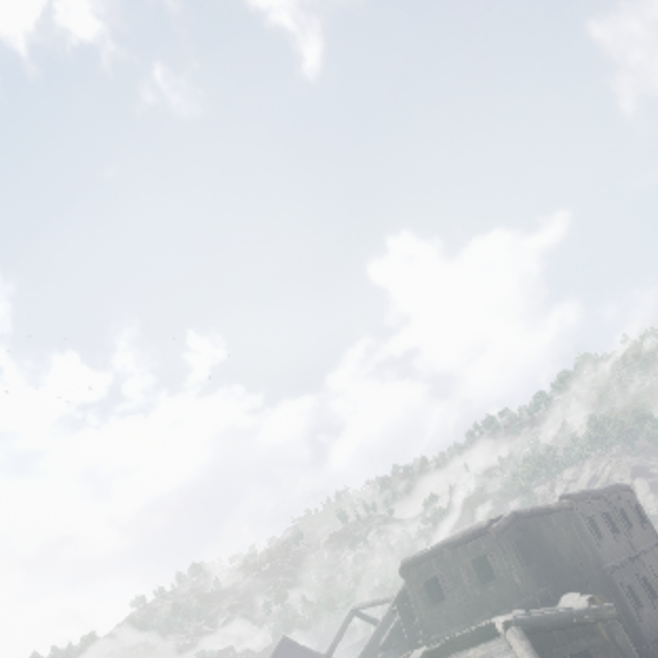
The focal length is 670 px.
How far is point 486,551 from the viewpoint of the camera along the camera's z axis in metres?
25.5

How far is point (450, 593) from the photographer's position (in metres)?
26.2

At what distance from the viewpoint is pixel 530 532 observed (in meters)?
27.0

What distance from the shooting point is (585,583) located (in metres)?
25.3

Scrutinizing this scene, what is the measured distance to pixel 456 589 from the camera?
26058 millimetres

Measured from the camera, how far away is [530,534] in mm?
26916

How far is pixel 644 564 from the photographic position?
28420 millimetres

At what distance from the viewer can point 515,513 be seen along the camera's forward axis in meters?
27.4
